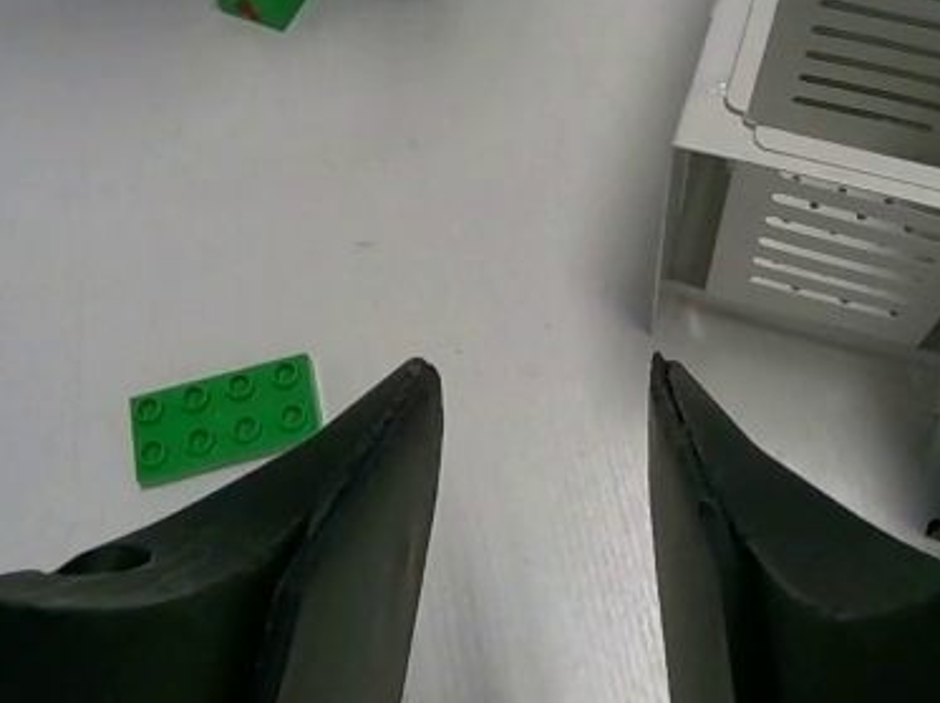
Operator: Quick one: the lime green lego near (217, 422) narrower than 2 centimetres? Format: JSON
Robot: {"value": false}
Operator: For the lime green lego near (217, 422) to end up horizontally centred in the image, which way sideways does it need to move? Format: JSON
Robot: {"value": "right"}
